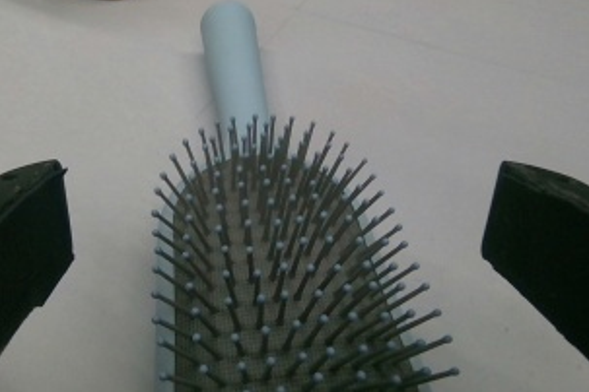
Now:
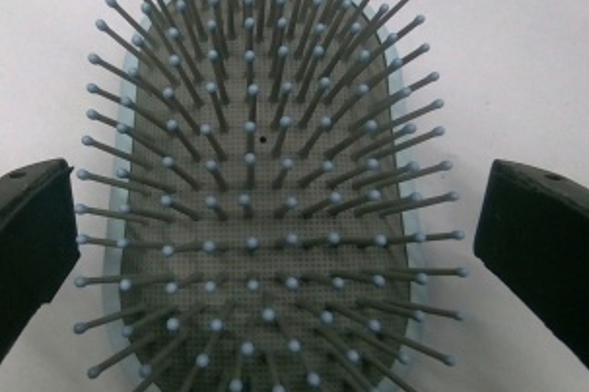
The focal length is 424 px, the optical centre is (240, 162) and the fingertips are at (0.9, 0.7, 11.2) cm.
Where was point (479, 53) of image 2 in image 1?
[418, 202]
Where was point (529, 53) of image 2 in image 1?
[452, 202]
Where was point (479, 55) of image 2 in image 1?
[419, 204]
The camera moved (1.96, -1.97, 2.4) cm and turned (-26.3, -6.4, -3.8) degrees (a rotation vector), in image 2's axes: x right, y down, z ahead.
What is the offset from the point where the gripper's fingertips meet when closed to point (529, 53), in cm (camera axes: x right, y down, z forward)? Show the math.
Same point in image 1: (452, 202)
Lens distortion: small
Corrected for the turn = (452, 202) rotated by (26.3, 6.4, 3.8) degrees = (534, 14)
Parallax in y = 14 - 53 = -39 px
Pixels from centre = 14 - 162 = -148 px
Depth = (focal length * move down - pixels from centre * move ahead) / parallax = (424 * (-1.97) - (-148) * 2.4) / (-39) = (-835.28 - (-355.2)) / (-39) = -480.08 / (-39) = 12.3 cm
Right of the camera = (x - centre x) * depth / focal length = (529 - 240) * 12.3 / 424 = 8.4 cm
Down from the camera = (y - centre y) * depth / focal length = (53 - 162) * 12.3 / 424 = -3.2 cm
Offset = (right, down, depth) - fingertips = (8.4, -3.2, 12.3) - (0.9, 0.7, 11.2) = (7.5, -3.9, 1.1) cm
Would closing now pinch that exact spot? no
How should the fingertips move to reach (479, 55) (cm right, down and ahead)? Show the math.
Same point in image 1: (419, 204)
Lens distortion: small
Corrected for the turn = (419, 204) rotated by (26.3, 6.4, 3.8) degrees = (494, 14)
Parallax in y = 14 - 55 = -41 px
Pixels from centre = 14 - 162 = -148 px
Depth = (focal length * move down - pixels from centre * move ahead) / parallax = (424 * (-1.97) - (-148) * 2.4) / (-41) = (-835.28 - (-355.2)) / (-41) = -480.08 / (-41) = 11.7 cm
Right of the camera = (x - centre x) * depth / focal length = (479 - 240) * 11.7 / 424 = 6.6 cm
Down from the camera = (y - centre y) * depth / focal length = (55 - 162) * 11.7 / 424 = -3.0 cm
Offset = (right, down, depth) - fingertips = (6.6, -3.0, 11.7) - (0.9, 0.7, 11.2) = (5.7, -3.7, 0.5) cm
Would closing now pinch that exact spot? no
